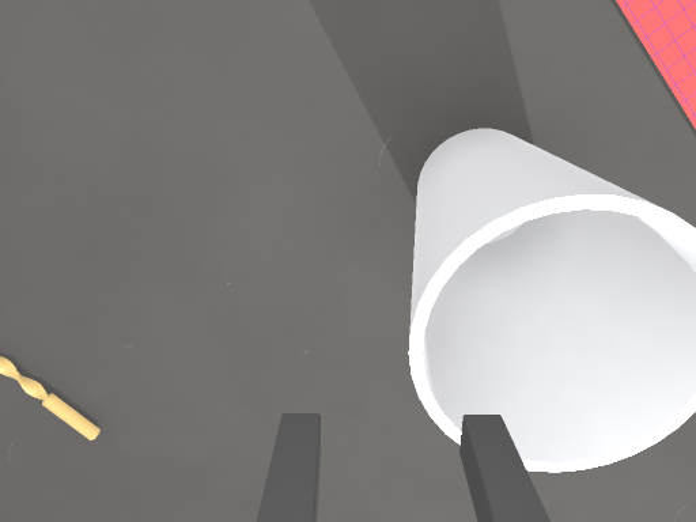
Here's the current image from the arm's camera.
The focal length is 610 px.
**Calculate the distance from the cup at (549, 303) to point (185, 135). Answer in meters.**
0.142 meters

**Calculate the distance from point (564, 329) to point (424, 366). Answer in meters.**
0.065 meters

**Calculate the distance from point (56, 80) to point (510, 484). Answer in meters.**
0.204 meters

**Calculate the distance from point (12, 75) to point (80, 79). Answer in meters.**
0.025 meters

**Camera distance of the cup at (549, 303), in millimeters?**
190 millimeters

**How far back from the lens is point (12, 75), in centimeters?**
21.9 centimeters

